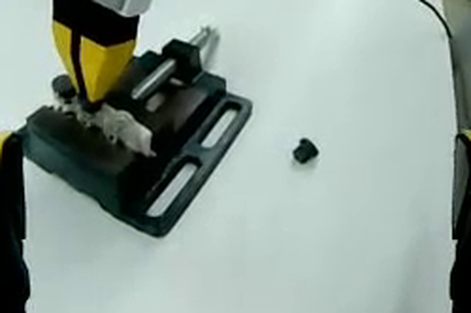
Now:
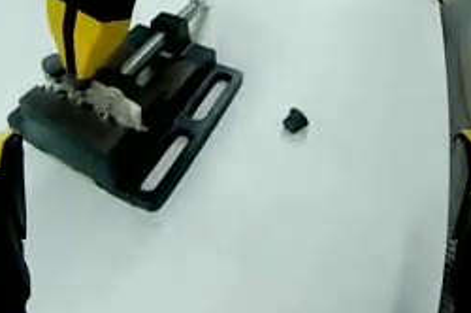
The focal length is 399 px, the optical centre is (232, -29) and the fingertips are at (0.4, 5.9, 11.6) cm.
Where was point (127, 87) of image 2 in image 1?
[137, 112]
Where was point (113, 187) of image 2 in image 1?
[119, 211]
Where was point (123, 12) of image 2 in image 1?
[125, 36]
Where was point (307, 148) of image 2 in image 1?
[316, 177]
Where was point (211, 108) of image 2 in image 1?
[221, 136]
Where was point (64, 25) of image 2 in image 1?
[72, 49]
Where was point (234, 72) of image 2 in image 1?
[244, 101]
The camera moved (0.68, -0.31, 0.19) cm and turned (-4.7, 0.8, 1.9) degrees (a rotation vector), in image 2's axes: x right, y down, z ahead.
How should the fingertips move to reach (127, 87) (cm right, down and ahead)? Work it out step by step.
Match in image 1: (137, 112)
Lens distortion: large, but it mostly cancels out here
Corrected for the turn = (137, 112) rotated by (4.7, -0.8, -1.9) degrees = (138, 80)
Shift in x = 138 - 127 = 11 px
Pixels from centre = 138 - 232 = -94 px
Depth = (focal length × move right - pixels from centre × move ahead) / shift = (399 × 0.68 - (-94) × 0.19) / 11 = (271.32 - (-17.86)) / 11 = 289.18 / 11 = 26.3 cm
Right of the camera ≈ -7.4 cm
Down from the camera ≈ 8.1 cm
Offset = (right, down, depth) - fingertips = (-7.4, 8.1, 26.3) - (0.4, 5.9, 11.6) = (-7.8, 2.2, 14.7) cm
If I closed now, would that point be between the fingertips? no
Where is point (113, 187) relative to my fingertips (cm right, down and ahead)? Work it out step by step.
Match in image 1: (119, 211)
Lens distortion: too large to triangulate
Estimated depth ≈ 21.8 cm
Right of the camera ≈ -7.5 cm
Down from the camera ≈ 13.7 cm
Offset = (right, down, depth) - fingertips = (-7.5, 13.7, 21.8) - (0.4, 5.9, 11.6) = (-7.9, 7.8, 10.2) cm
If I closed now, would that point be between the fingertips? no
